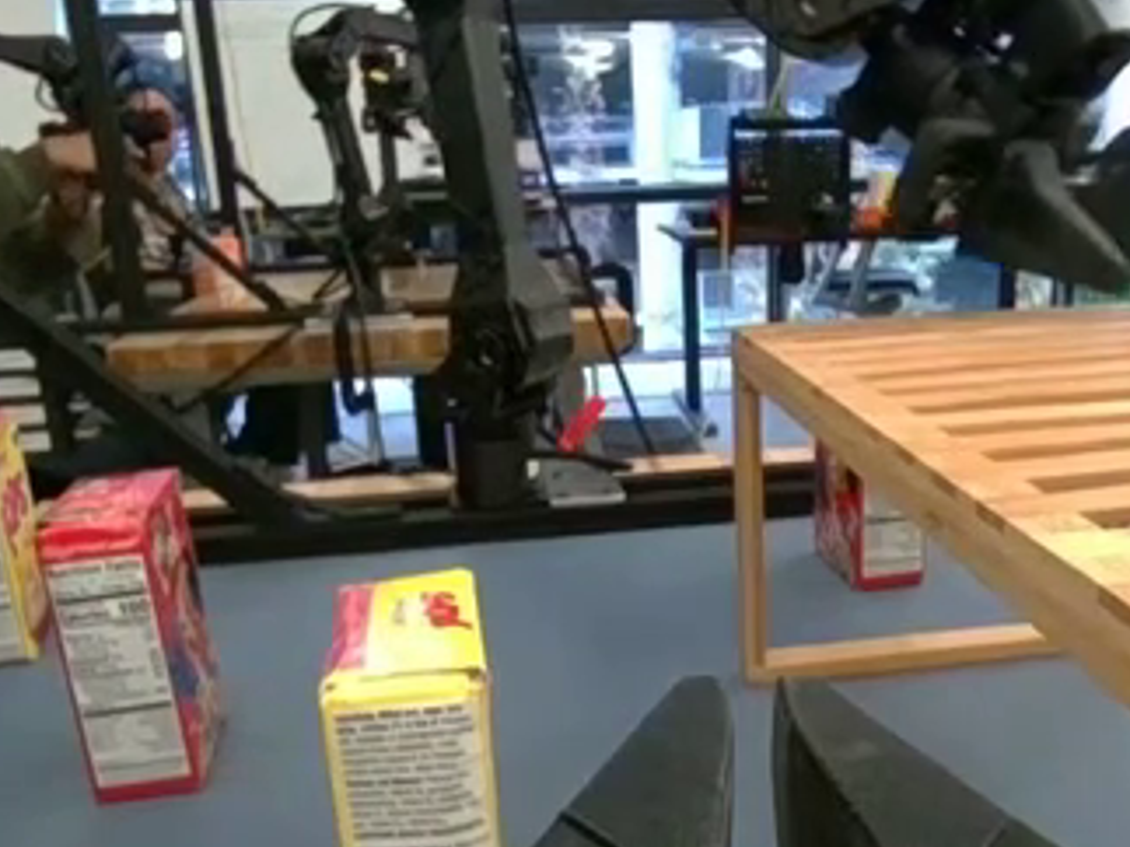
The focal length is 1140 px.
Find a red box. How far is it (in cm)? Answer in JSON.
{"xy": [120, 572], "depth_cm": 43.5}
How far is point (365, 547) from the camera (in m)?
0.764
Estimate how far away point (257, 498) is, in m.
0.745
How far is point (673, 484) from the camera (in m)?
0.826
